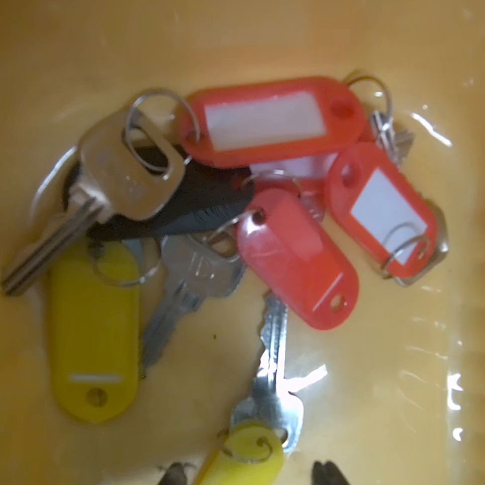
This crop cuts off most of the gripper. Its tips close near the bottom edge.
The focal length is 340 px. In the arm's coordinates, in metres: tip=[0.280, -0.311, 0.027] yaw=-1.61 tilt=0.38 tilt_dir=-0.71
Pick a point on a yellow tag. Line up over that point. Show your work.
Yellow tag: at (234, 482)
Going straight down, the gripper lands at: (241, 449)
Offset right in the image ≈ -0.003 m
Offset up in the image ≈ -0.010 m
Image right, in the arm's axes = (cos(yaw), sin(yaw)) = (cos(-1.61), sin(-1.61)) = (-0.039, -0.999)
Image up, in the arm's axes = (-sin(yaw), cos(yaw)) = (0.999, -0.039)
Move = offset right × image right + offset up × image up = -0.003 × (-0.039, -0.999) + (-0.010) × (0.999, -0.039) = (-0.010, 0.003) m
Target = tip + move = (0.280, -0.311) + (-0.010, 0.003) = (0.270, -0.308) m
Length of the move = √((-0.010)² + 0.003²) = 0.010 m
Lined up already (within 0.02 m)? 0.010 < 0.02, so yes
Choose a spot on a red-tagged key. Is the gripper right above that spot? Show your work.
Red-tagged key: at (285, 246)
Going straight down, the gripper lands at: (241, 449)
Offset right in the image ≈ 0.011 m
Offset up in the image ≈ 0.060 m
Image right, in the arm's axes = (cos(yaw), sin(yaw)) = (cos(-1.61), sin(-1.61)) = (-0.039, -0.999)
Image up, in the arm's axes = (-sin(yaw), cos(yaw)) = (0.999, -0.039)
Move = offset right × image right + offset up × image up = 0.011 × (-0.039, -0.999) + 0.060 × (0.999, -0.039) = (0.060, -0.013) m
Target = tip + move = (0.280, -0.311) + (0.060, -0.013) = (0.340, -0.324) m
Length of the move = √(0.060² + (-0.013)²) = 0.061 m
Lined up (within 0.02 m)? 0.061 ≥ 0.02, so no
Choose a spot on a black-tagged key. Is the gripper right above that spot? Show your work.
Black-tagged key: at (211, 197)
Going straight down, the gripper lands at: (241, 449)
Offset right in the image ≈ -0.009 m
Offset up in the image ≈ 0.073 m
Image right, in the arm's axes = (cos(yaw), sin(yaw)) = (cos(-1.61), sin(-1.61)) = (-0.039, -0.999)
Image up, in the arm's axes = (-sin(yaw), cos(yaw)) = (0.999, -0.039)
Move = offset right × image right + offset up × image up = -0.009 × (-0.039, -0.999) + 0.073 × (0.999, -0.039) = (0.073, 0.006) m
Target = tip + move = (0.280, -0.311) + (0.073, 0.006) = (0.353, -0.305) m
Length of the move = √(0.073² + 0.006²) = 0.073 m
Lined up (within 0.02 m)? 0.073 ≥ 0.02, so no
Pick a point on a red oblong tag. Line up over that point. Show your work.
Red oblong tag: at (291, 117)
Going straight down, the gripper lands at: (241, 449)
Offset right in the image ≈ 0.012 m
Offset up in the image ≈ 0.092 m
Image right, in the arm's axes = (cos(yaw), sin(yaw)) = (cos(-1.61), sin(-1.61)) = (-0.039, -0.999)
Image up, in the arm's axes = (-sin(yaw), cos(yaw)) = (0.999, -0.039)
Move = offset right × image right + offset up × image up = 0.012 × (-0.039, -0.999) + 0.092 × (0.999, -0.039) = (0.091, -0.016) m
Target = tip + move = (0.280, -0.311) + (0.091, -0.016) = (0.371, -0.327) m
Length of the move = √(0.091² + (-0.016)²) = 0.092 m
Lined up already (within 0.02 m)? 0.092 ≥ 0.02, so no
